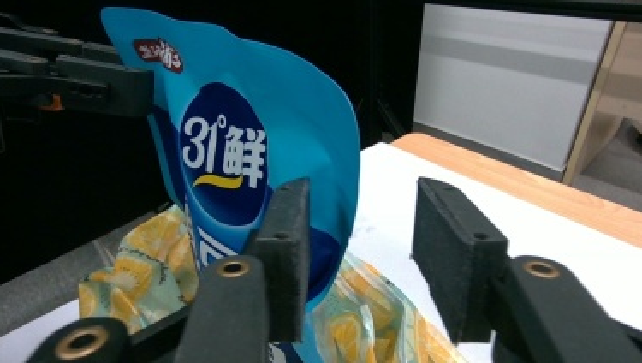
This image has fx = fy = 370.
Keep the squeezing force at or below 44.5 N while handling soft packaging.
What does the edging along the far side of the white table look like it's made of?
It looks like light-coloured wood or a wood-effect material.
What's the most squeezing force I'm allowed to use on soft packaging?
The squeezing force may be at most 44.5 N.
i need the depth for the spot at column 52, row 254
Roughly 46.2 inches
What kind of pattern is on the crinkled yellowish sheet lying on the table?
Yellow-orange fruit-like shapes
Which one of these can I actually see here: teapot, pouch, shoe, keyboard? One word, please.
Pouch
